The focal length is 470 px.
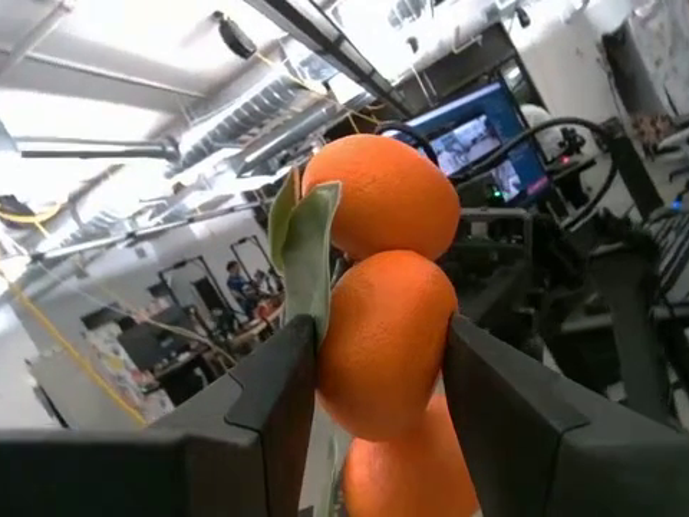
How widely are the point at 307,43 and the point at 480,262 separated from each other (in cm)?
269.0

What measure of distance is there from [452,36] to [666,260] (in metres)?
4.779

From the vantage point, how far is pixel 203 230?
5470 millimetres

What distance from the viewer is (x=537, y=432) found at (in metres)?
0.064

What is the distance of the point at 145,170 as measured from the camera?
4.498 metres

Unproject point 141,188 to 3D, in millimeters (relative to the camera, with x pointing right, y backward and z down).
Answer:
(-2063, -4672, -706)

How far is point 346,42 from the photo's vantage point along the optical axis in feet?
9.732

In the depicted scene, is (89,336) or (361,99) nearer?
(89,336)

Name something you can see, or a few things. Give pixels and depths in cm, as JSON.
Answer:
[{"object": "green leaf", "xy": [307, 244], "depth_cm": 10.0}]

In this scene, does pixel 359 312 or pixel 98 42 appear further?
pixel 98 42

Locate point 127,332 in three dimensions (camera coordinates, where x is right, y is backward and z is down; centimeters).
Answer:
(-200.6, -422.6, 68.2)

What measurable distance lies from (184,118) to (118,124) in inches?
25.95

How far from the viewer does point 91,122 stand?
12.112 ft

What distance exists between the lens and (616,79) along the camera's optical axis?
17.890 feet

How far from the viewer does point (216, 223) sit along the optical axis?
5559 mm

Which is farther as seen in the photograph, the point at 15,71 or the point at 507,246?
the point at 15,71

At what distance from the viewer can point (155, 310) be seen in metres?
4.807

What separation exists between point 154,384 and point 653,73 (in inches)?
230.83
